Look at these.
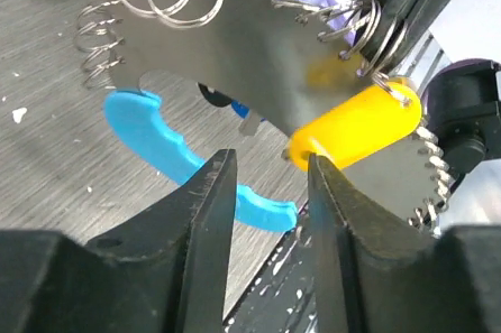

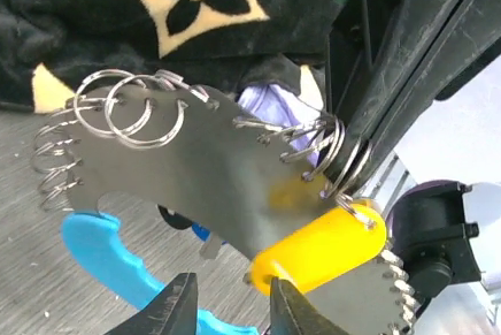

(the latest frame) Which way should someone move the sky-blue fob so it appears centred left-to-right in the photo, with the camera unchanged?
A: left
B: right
B

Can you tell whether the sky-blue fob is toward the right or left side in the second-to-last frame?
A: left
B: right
A

